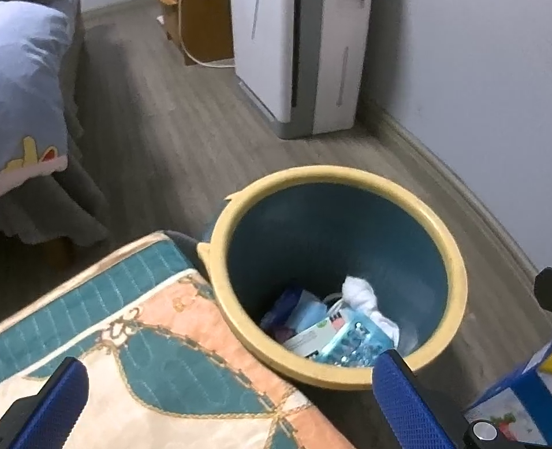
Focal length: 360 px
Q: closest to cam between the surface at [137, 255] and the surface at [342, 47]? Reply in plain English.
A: Looking at the surface at [137, 255] and the surface at [342, 47], the camera sits closer to the surface at [137, 255].
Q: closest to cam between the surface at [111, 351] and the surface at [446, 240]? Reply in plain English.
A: Looking at the surface at [111, 351] and the surface at [446, 240], the camera sits closer to the surface at [111, 351].
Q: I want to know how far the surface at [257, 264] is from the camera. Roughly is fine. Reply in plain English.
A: The surface at [257, 264] lies at roughly 437mm from the camera.
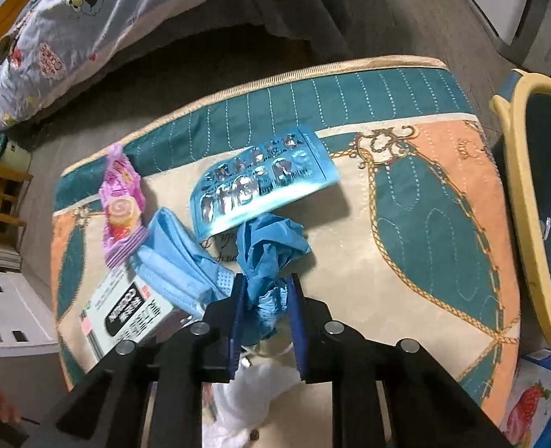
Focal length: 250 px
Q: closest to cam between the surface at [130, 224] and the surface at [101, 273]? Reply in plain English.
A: Looking at the surface at [130, 224] and the surface at [101, 273], the camera sits closer to the surface at [130, 224].
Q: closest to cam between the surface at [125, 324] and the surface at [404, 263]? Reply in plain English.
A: Looking at the surface at [125, 324] and the surface at [404, 263], the camera sits closer to the surface at [404, 263].
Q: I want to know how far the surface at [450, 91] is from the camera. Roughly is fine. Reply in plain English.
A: The surface at [450, 91] lies at roughly 141mm from the camera.
